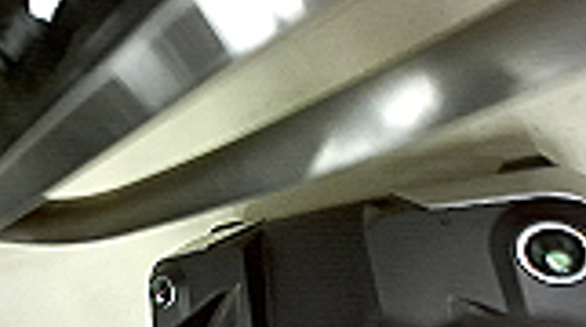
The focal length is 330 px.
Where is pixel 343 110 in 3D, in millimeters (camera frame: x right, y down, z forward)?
(26, -27, 168)

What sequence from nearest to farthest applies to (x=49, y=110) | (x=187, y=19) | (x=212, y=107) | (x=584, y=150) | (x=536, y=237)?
1. (x=187, y=19)
2. (x=49, y=110)
3. (x=536, y=237)
4. (x=584, y=150)
5. (x=212, y=107)

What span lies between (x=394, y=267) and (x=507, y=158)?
318 mm

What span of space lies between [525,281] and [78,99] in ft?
1.232

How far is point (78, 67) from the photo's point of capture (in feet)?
0.394

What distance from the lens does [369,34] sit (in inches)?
26.18

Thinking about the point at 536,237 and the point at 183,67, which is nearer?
the point at 183,67

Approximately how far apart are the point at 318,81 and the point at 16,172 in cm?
60.7

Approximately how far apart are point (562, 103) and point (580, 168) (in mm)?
105

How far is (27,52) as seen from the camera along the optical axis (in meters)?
0.136

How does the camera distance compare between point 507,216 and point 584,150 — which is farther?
point 584,150

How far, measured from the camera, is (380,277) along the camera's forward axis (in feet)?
1.255

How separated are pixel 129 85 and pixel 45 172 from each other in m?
0.074

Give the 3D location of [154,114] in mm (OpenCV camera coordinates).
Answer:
(-52, -19, 124)

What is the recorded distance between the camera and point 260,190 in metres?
0.182

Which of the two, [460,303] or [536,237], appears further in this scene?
[536,237]

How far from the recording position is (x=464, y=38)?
0.148 metres

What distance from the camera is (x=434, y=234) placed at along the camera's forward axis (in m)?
0.357

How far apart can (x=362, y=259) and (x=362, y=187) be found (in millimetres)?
247

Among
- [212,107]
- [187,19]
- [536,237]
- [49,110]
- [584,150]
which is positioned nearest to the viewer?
[187,19]

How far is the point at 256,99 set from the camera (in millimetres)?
790

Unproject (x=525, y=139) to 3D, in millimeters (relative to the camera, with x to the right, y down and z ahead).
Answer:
(378, -39, 532)

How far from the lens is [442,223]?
356 millimetres
